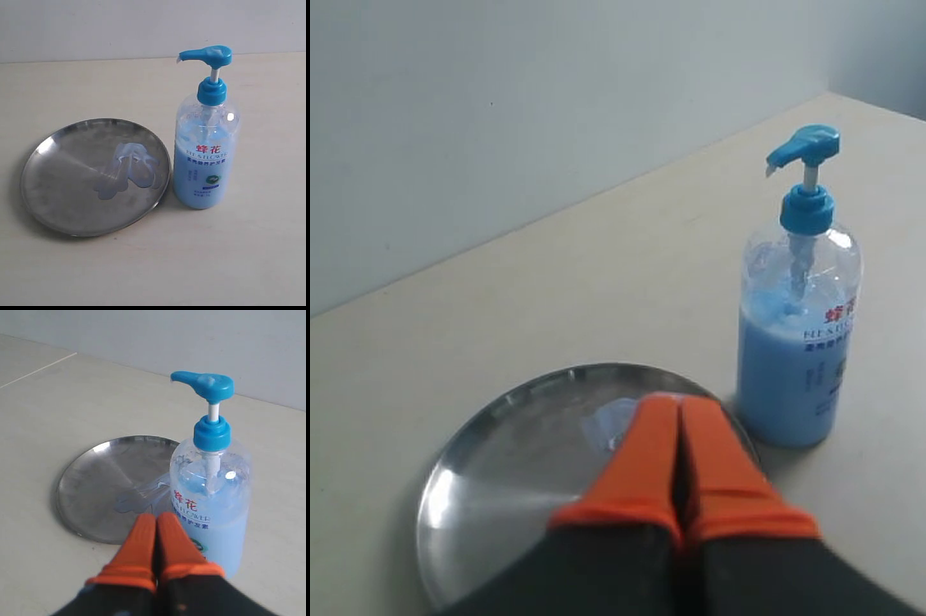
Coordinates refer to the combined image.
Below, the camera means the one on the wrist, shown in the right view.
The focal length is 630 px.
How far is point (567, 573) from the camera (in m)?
0.065
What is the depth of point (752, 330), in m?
0.466
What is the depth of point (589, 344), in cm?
61.6
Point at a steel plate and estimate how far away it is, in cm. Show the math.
Position in the image: (489, 499)
Edge pixels: (416, 555), (639, 364)
Apparent span = √((639 - 416)² + (555 - 364)²) = 294 px
Actual span ≈ 22.7 cm
Depth = focal length × actual span / apparent span = 630 × 22.7 / 294 = 48.6 cm
